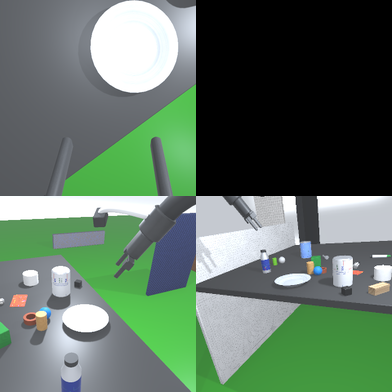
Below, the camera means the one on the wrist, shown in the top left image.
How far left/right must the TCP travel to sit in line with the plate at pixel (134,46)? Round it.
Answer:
Right: 3 centimeters.
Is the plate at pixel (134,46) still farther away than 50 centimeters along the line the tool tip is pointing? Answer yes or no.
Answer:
No.
